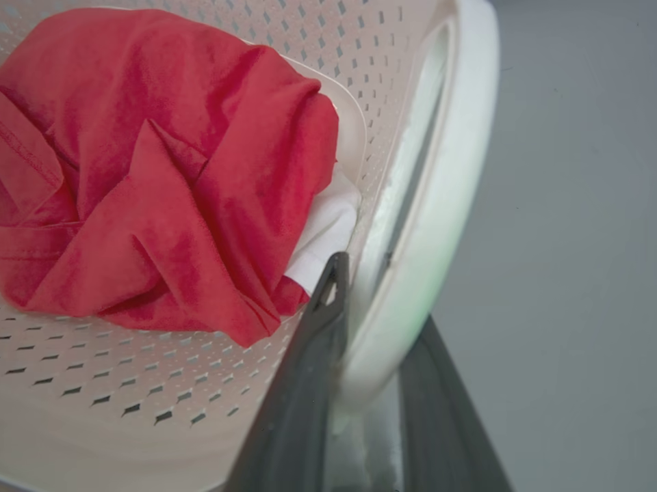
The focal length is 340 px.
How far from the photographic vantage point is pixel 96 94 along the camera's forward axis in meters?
0.22

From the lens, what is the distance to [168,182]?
8.24 inches

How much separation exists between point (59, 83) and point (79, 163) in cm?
5.0

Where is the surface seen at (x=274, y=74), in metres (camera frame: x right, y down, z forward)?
(-0.037, -0.119, 0.234)

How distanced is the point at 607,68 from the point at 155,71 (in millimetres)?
556

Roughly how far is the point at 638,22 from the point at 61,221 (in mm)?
711

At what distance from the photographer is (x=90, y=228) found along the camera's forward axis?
21.0cm

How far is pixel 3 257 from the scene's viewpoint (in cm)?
20.2

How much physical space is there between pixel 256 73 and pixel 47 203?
0.15m

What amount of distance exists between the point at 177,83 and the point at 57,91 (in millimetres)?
69

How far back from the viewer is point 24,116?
0.21 meters

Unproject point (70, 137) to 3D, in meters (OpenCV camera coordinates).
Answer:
(-0.160, -0.068, 0.219)

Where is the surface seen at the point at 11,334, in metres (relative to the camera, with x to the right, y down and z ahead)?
(-0.170, 0.048, 0.190)

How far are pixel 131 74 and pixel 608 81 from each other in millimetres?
563

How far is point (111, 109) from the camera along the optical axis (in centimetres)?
21.9

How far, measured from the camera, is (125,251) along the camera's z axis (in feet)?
0.66

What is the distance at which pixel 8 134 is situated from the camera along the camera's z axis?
0.21m

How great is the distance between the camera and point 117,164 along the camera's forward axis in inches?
8.80
